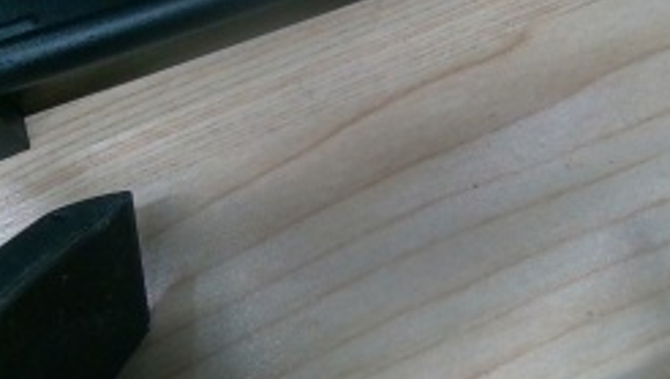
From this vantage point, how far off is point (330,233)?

about 9.3 centimeters

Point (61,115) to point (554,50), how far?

about 8.9 centimeters

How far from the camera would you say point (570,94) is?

about 10.2 centimeters

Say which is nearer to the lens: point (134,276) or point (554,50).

point (134,276)

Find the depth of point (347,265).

about 9.0 centimeters

